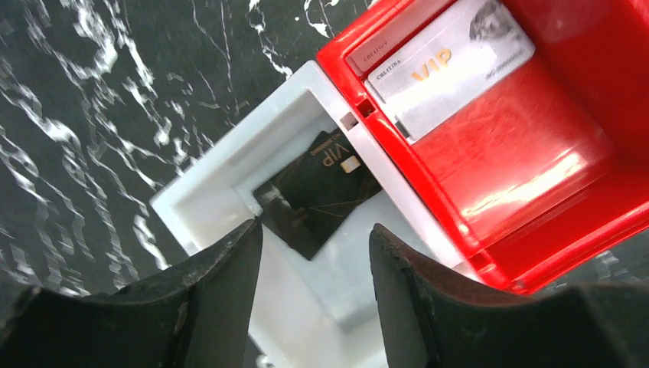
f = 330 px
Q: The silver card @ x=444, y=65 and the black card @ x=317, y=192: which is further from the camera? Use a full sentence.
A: Of the silver card @ x=444, y=65 and the black card @ x=317, y=192, the camera is farther from the black card.
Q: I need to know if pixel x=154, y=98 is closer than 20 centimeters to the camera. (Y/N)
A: N
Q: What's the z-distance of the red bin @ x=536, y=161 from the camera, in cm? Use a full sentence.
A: The z-distance from the camera to the red bin @ x=536, y=161 is 21.2 centimeters.
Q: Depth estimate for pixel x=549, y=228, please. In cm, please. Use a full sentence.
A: The depth of pixel x=549, y=228 is 20.0 centimeters.
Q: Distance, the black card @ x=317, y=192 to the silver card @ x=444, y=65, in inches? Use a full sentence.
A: The straight-line distance between the black card @ x=317, y=192 and the silver card @ x=444, y=65 is 4.7 inches.
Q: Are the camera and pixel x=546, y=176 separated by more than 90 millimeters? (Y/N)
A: Y
